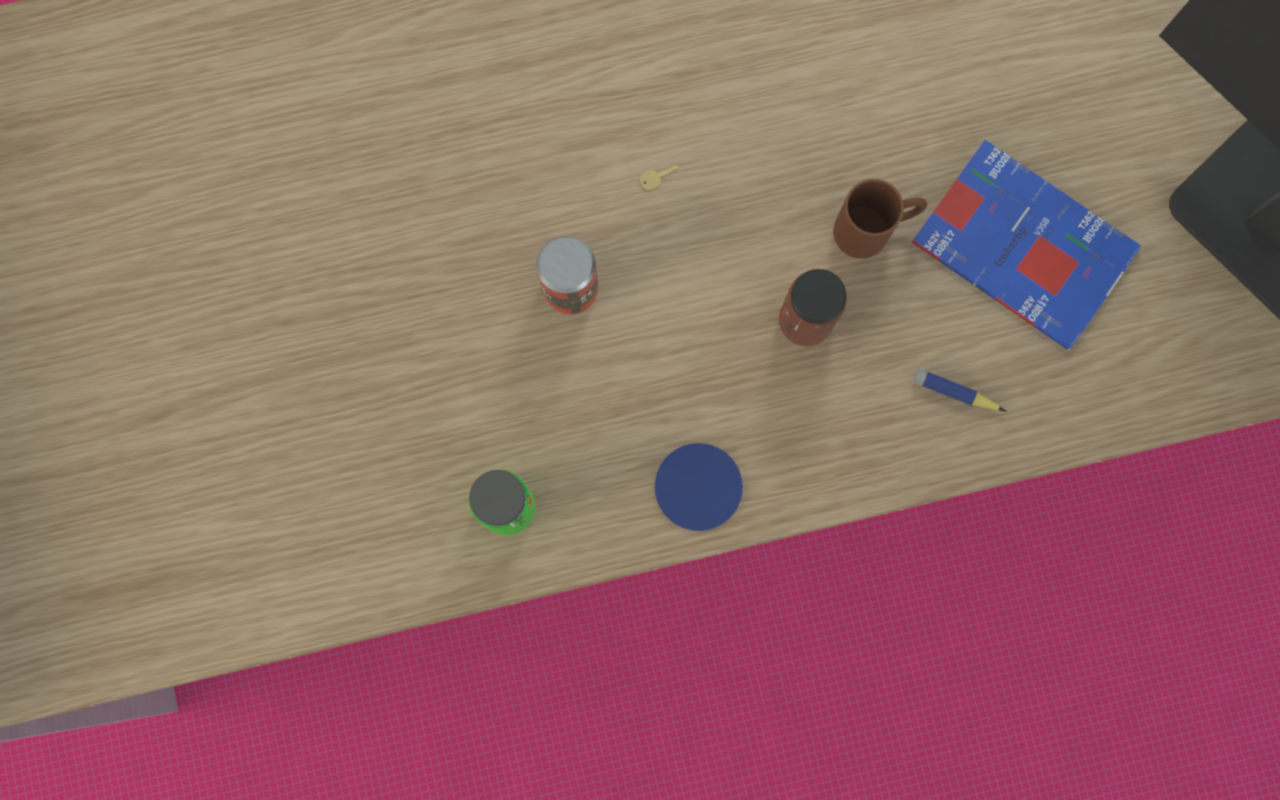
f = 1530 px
[INFO] the mug at pixel (872, 216) span across: 0.09 metres
[INFO] true length of the book at pixel (1026, 244): 0.22 metres
[INFO] the can at pixel (568, 274) physical width: 0.06 metres
